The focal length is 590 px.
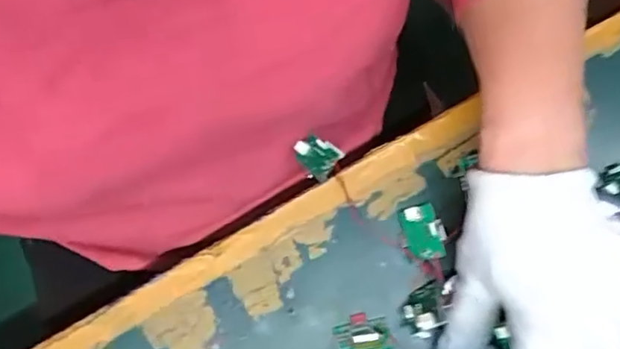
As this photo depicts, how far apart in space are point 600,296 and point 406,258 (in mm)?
103

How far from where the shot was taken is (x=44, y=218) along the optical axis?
301 millimetres

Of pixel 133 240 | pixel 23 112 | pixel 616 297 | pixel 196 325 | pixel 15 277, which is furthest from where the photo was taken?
pixel 15 277

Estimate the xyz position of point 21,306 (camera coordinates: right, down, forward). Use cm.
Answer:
(-56.2, 25.6, 115.8)

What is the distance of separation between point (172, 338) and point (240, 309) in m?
0.040

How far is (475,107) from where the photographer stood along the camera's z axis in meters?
0.340

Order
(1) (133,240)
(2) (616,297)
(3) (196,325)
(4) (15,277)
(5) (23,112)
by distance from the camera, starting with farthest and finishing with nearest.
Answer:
(4) (15,277) → (1) (133,240) → (3) (196,325) → (2) (616,297) → (5) (23,112)

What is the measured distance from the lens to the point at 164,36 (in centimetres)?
23.3

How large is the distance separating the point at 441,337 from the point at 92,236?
0.208 meters

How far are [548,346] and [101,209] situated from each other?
233 mm

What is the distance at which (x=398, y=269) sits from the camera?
33.5 cm

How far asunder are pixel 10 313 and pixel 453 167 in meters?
1.082

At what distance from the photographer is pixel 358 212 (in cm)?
33.9

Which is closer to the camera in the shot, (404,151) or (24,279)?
(404,151)

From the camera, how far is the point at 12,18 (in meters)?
0.209

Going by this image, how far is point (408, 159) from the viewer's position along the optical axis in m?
0.342

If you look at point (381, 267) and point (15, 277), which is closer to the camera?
point (381, 267)

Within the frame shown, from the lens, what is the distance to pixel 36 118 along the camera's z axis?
0.796 feet

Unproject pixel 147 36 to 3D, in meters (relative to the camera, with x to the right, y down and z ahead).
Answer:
(-0.064, -0.054, 0.230)

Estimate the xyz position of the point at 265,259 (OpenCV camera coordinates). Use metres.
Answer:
(-0.025, 0.048, 0.334)

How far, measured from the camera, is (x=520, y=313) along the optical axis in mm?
269

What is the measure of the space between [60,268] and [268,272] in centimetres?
28.8

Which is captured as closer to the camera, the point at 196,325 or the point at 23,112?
the point at 23,112
